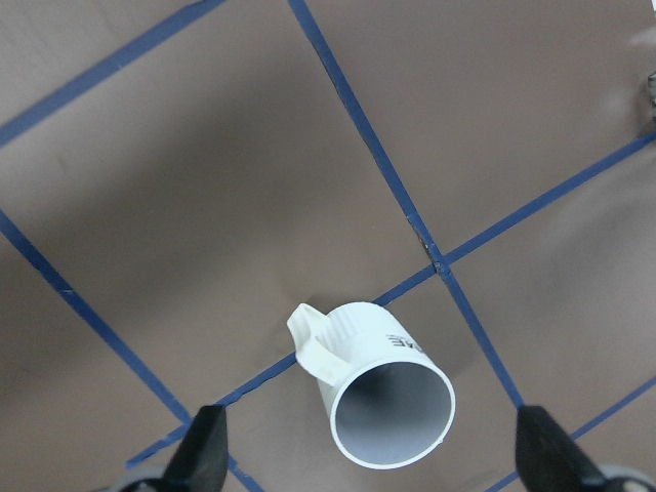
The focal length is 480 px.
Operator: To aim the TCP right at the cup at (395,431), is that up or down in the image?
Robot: down
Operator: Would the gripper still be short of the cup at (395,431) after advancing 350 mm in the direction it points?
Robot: no
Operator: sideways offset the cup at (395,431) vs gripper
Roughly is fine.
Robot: 34 mm right
